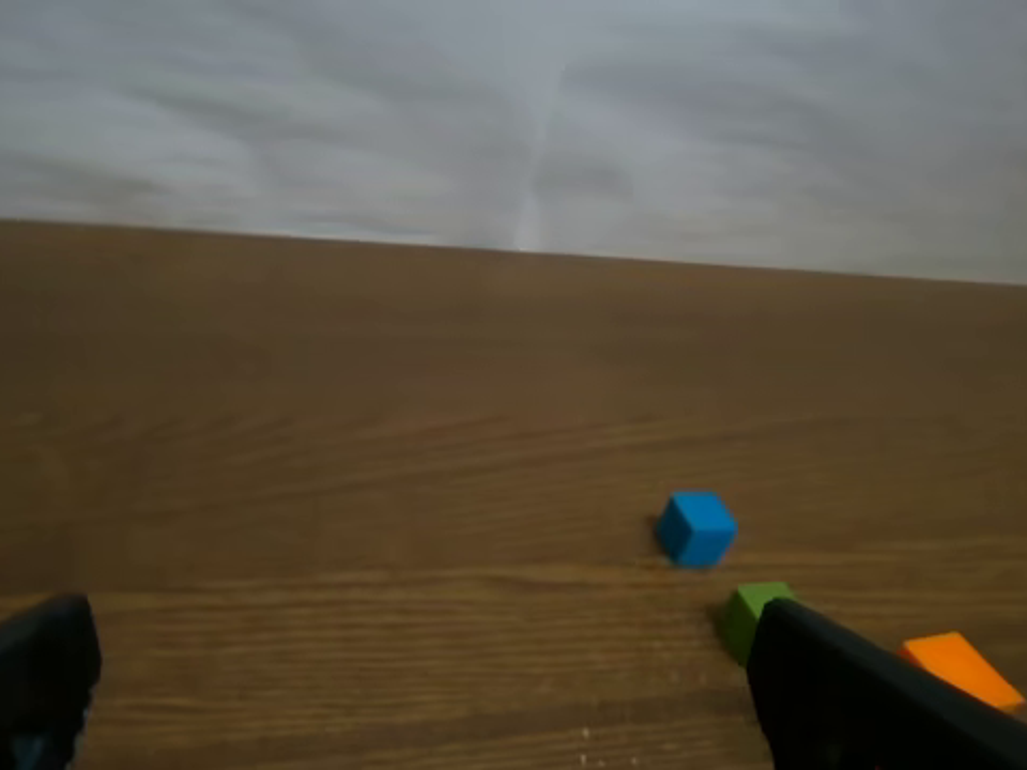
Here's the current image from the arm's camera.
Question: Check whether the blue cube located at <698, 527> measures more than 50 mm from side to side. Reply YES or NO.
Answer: NO.

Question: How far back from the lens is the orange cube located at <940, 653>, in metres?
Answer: 0.305

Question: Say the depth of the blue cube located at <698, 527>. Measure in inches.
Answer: 13.6

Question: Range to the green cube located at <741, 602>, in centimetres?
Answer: 31.2

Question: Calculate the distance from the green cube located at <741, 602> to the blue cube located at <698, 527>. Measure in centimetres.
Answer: 4.3

